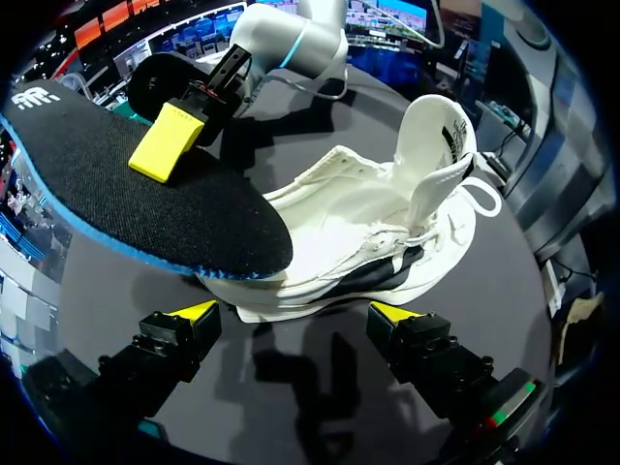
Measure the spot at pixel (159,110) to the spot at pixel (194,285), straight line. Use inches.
7.4 in
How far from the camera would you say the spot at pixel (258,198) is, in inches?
4.7 in
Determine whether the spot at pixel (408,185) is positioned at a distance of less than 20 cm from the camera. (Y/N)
Y
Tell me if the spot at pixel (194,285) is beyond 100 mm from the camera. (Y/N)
Y
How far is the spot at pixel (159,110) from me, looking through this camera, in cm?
12.2 cm
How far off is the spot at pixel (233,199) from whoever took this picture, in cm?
10.2 cm
